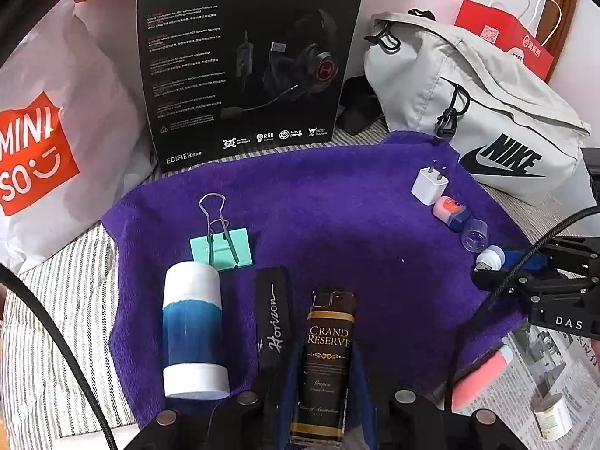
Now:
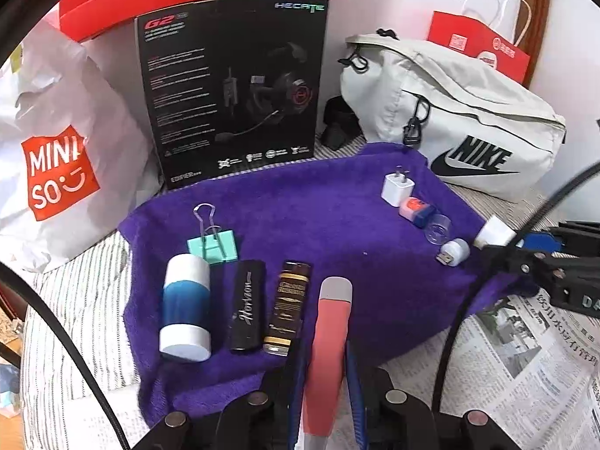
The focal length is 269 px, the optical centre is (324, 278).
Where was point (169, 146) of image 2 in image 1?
[165, 121]
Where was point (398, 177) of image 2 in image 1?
[432, 173]
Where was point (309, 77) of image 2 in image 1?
[336, 51]
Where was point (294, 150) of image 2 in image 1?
[311, 132]
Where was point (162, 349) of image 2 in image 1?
[167, 394]
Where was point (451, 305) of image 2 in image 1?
[491, 322]
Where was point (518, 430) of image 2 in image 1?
out of view
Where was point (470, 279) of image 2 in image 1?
hidden
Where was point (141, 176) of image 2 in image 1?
[130, 158]
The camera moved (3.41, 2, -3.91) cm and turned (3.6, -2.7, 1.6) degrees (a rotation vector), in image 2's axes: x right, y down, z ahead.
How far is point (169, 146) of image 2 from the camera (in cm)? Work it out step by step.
In image 1: (165, 121)
Lens distortion: too large to triangulate
Depth by eye ≈ 24.8 cm
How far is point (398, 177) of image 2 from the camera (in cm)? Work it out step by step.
In image 1: (432, 173)
Lens distortion: too large to triangulate
Depth by eye ≈ 28.4 cm
